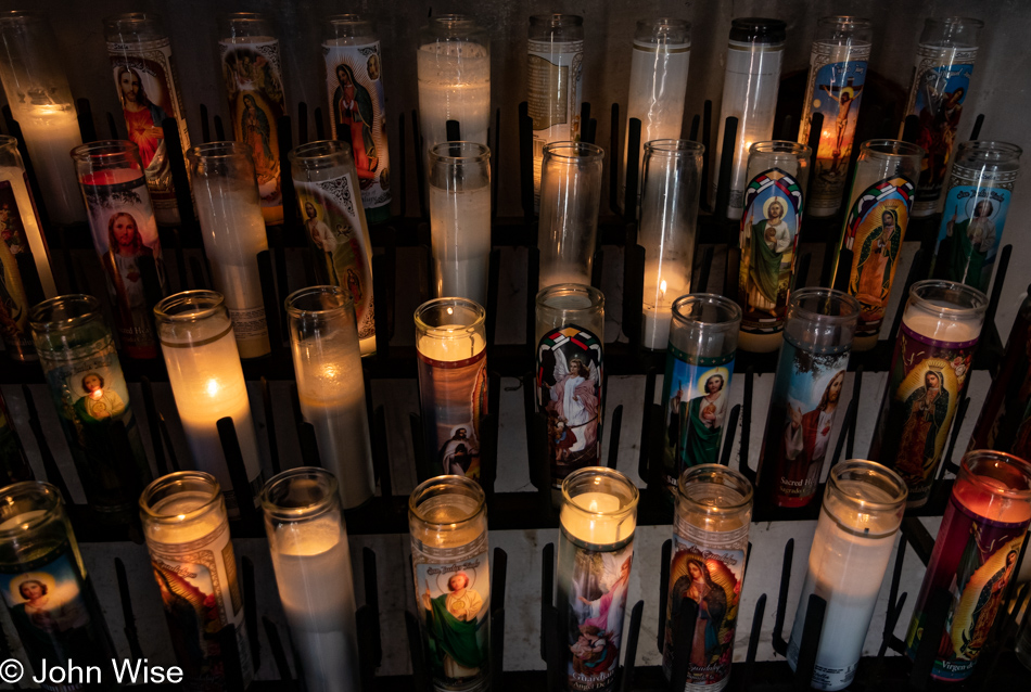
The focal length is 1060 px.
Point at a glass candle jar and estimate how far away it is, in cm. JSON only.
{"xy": [332, 386], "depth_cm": 83.5}
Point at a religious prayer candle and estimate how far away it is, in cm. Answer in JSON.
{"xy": [928, 379], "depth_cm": 85.2}
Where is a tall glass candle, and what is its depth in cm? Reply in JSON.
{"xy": [92, 404], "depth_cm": 83.1}
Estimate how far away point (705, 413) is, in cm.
85.4
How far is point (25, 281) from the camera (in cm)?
85.4
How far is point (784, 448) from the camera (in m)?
0.864
